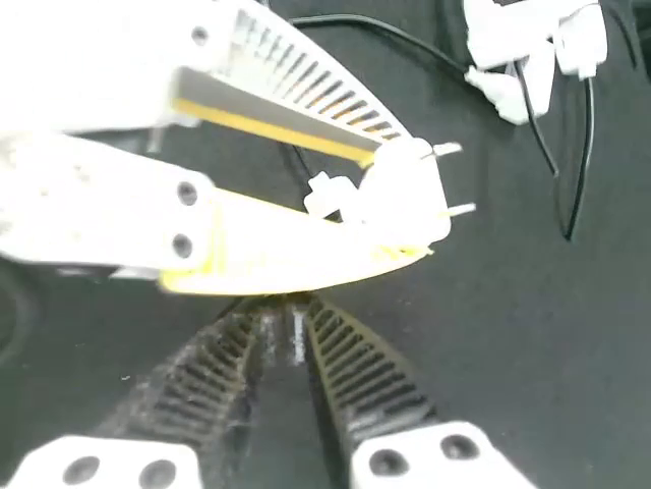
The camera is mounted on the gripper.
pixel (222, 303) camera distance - 27.4 cm
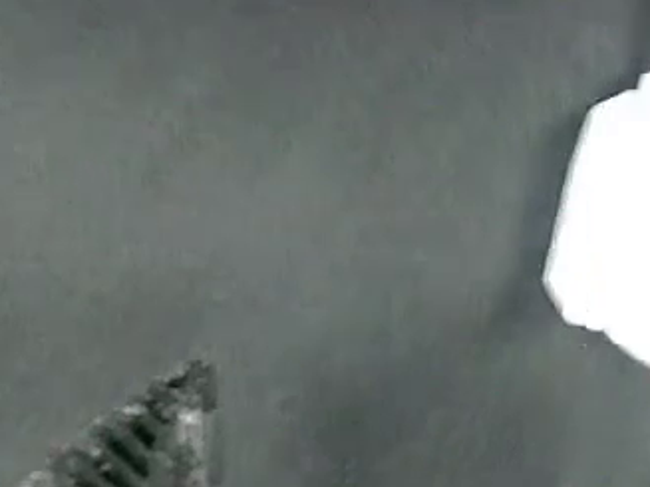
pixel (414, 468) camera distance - 25.5 cm
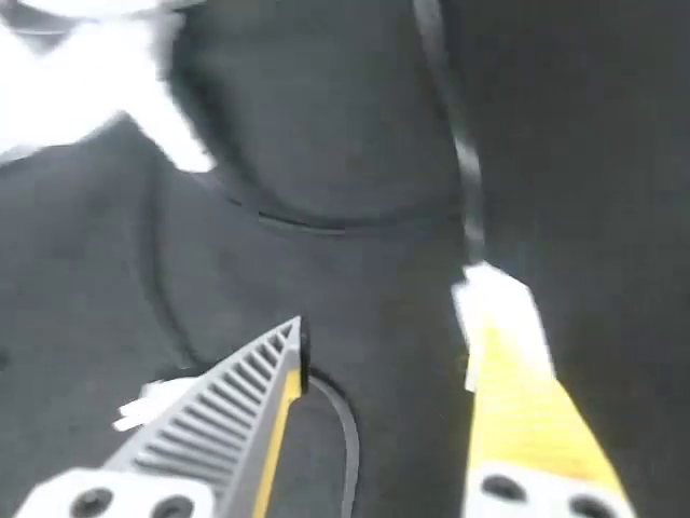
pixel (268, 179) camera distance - 23.1 cm
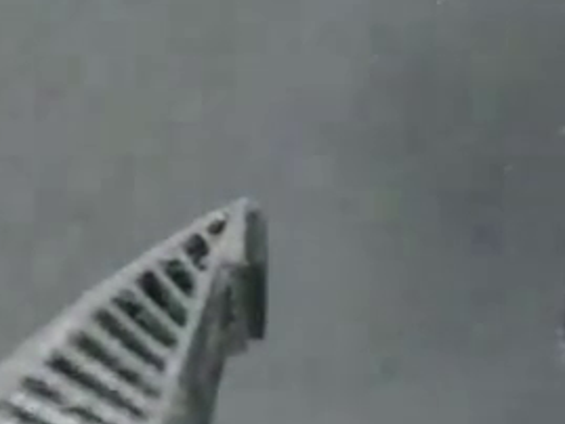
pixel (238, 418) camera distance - 19.1 cm
